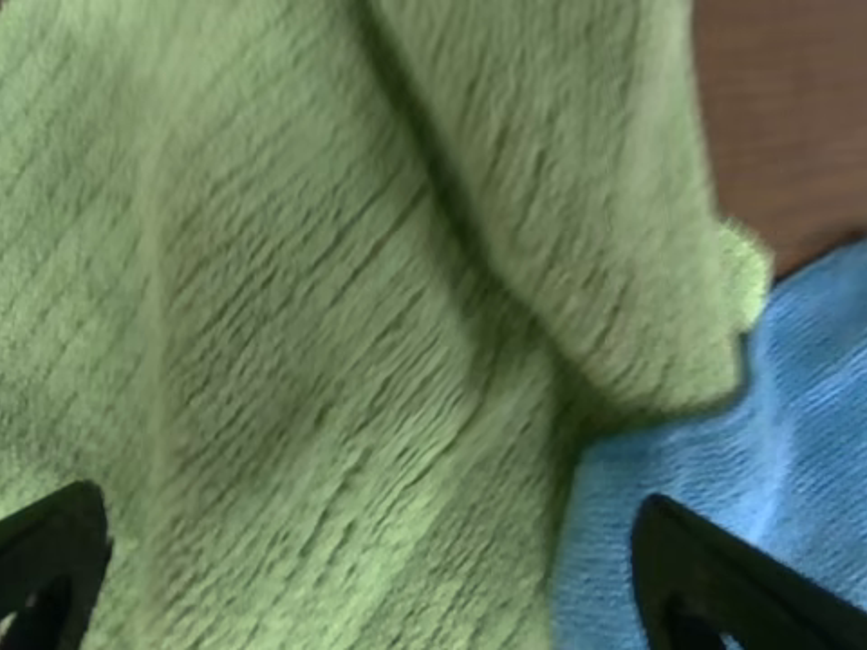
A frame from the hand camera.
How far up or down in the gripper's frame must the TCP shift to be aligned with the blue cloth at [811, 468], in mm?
34mm down.
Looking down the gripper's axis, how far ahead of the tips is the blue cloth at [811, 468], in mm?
Around 60mm.
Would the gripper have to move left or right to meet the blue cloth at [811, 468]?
Right.
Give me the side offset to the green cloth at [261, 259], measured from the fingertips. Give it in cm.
2.6cm to the left.
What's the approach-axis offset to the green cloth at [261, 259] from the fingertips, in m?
Around 0.064m.
